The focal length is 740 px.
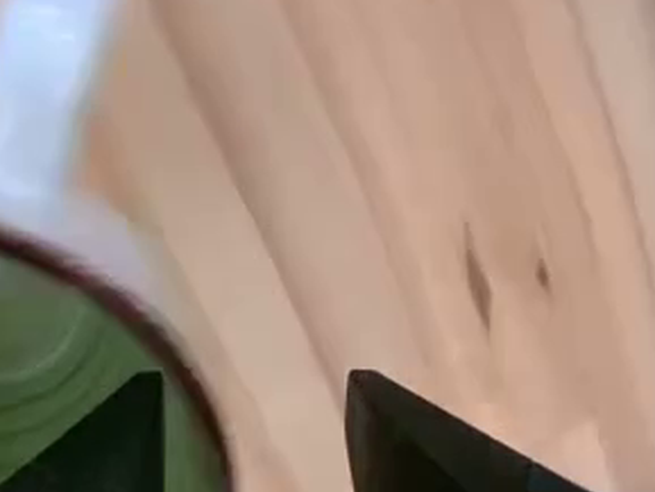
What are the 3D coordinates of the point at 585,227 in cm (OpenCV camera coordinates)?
(7.8, -0.5, 24.4)

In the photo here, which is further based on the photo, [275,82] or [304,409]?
[304,409]

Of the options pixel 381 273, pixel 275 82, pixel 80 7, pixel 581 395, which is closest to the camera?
pixel 80 7

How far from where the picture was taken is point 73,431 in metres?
0.080

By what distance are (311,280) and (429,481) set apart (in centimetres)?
14.3

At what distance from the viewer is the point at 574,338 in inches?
10.09

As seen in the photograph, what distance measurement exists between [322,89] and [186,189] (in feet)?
0.150

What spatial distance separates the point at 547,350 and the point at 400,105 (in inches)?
3.87

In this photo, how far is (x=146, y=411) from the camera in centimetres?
8.8

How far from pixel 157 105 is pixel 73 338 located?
6.8 centimetres

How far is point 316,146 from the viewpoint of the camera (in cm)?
20.8

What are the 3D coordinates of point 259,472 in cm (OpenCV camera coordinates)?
(-2.2, 7.3, 23.3)

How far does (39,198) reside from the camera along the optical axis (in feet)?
0.608

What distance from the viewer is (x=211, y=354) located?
0.216m

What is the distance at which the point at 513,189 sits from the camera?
0.762 feet

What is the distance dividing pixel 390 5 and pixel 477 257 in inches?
3.13

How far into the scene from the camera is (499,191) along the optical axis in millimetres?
231

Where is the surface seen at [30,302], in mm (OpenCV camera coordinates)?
(-81, 15, 191)

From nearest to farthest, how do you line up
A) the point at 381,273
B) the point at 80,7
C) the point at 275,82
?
1. the point at 80,7
2. the point at 275,82
3. the point at 381,273

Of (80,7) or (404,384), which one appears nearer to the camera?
(80,7)

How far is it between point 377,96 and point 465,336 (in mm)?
82

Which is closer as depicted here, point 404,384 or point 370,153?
point 370,153

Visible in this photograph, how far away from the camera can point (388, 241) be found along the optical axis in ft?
0.734
